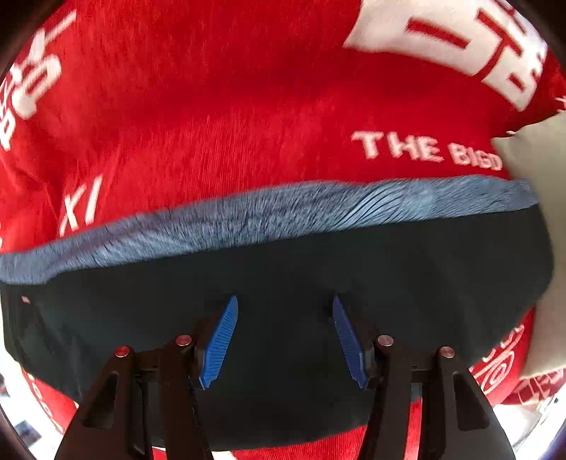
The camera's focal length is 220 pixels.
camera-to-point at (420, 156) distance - 17 cm
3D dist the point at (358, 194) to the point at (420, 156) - 9 cm
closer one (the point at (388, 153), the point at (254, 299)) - the point at (254, 299)
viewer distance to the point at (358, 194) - 15 cm
